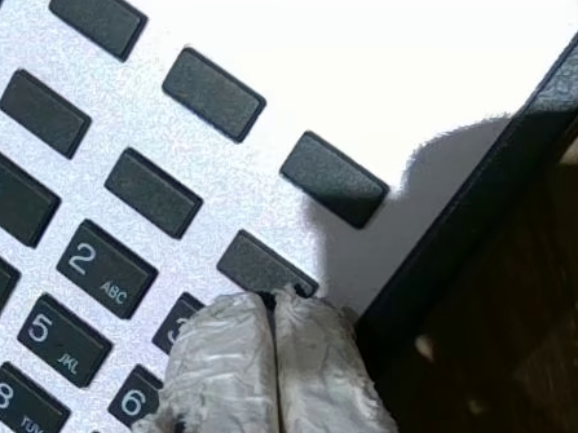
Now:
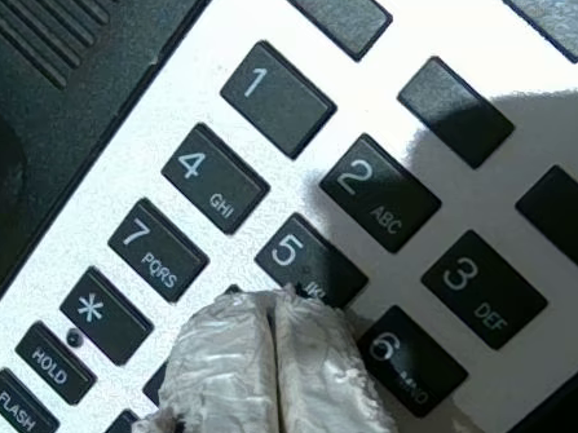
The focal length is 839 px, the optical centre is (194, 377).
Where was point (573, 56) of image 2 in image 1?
[235, 137]
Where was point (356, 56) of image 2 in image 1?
[67, 154]
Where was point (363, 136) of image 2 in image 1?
[84, 222]
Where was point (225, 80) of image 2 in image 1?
out of view
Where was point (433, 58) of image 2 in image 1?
[128, 150]
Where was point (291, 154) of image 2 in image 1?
[30, 244]
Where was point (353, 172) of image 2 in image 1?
[80, 254]
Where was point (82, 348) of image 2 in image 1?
out of view
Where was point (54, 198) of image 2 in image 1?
out of view
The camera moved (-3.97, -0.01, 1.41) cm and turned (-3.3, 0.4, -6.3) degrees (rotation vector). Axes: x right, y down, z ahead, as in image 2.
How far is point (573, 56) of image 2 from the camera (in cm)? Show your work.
In image 1: (235, 137)
Lens distortion: small
With the camera's turn undone = (235, 137) rotated by (3.3, -0.4, 6.3) degrees = (259, 90)
Parallax in x = 259 - 573 = -314 px
Pixels from centre = 259 - 194 = 65 px
Depth = (focal length * move right - pixels from centre * move ahead) / parallax = (839 * (-3.97) - 65 * 1.41) / (-314) = (-3330.83 - 91.65) / (-314) = -3422.48 / (-314) = 10.9 cm
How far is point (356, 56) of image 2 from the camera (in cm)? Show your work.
In image 1: (67, 154)
Lens distortion: small
With the camera's turn undone = (67, 154) rotated by (3.3, -0.4, 6.3) degrees = (87, 88)
Parallax in x = 87 - 356 = -269 px
Pixels from centre = 87 - 194 = -107 px
Depth = (focal length * move right - pixels from centre * move ahead) / parallax = (839 * (-3.97) - (-107) * 1.41) / (-269) = (-3330.83 - (-150.87)) / (-269) = -3179.96 / (-269) = 11.8 cm
